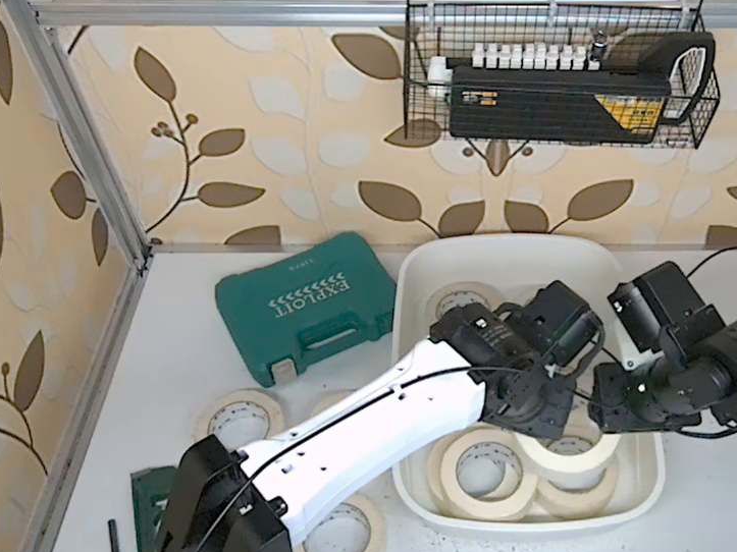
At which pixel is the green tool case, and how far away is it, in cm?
(286, 313), 108.5 cm
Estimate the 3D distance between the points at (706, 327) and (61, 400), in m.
0.883
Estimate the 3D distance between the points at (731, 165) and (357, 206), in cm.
58.3
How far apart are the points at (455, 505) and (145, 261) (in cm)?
71.8
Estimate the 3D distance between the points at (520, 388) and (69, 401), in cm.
80.2
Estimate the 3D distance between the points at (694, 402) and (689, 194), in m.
0.676
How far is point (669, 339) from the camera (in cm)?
60.5
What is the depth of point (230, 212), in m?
1.208
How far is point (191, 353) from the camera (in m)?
1.114
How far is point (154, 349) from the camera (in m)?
1.118
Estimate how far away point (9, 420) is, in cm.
93.9
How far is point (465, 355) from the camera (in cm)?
56.8
